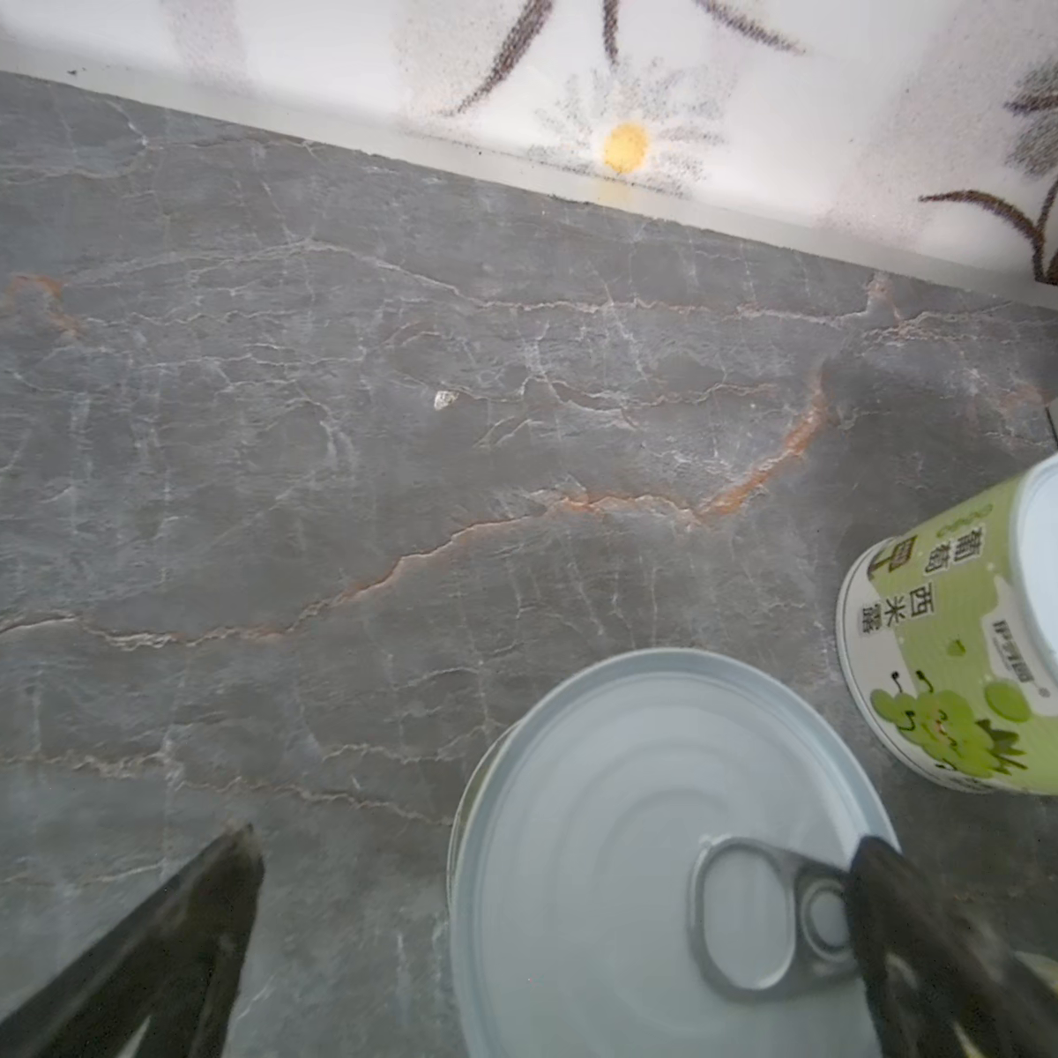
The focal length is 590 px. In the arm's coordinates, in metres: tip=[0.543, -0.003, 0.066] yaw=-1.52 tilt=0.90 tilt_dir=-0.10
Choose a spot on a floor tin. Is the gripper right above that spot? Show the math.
Floor tin: at (636, 823)
Spot straight below the gripper: (544, 864)
Gap right in the picture ≈ 0.014 m
Gap up in the picture ≈ 0.005 m
Picture right, in the arm's axes = (cos(yaw), sin(yaw)) = (cos(-1.52), sin(-1.52)) = (0.051, -0.999)
Picture up, in the arm's axes = (-sin(yaw), cos(yaw)) = (0.999, 0.051)
Move = gap right · picture right + gap up · picture up = 0.014 · (0.051, -0.999) + 0.005 · (0.999, 0.051) = (0.006, -0.014) m
Target = tip + move = (0.543, -0.003) + (0.006, -0.014) = (0.549, -0.017) m
Distance to move = √(0.006² + (-0.014)²) = 0.015 m
Lined up (within 0.02 m)? 0.015 < 0.02, so yes
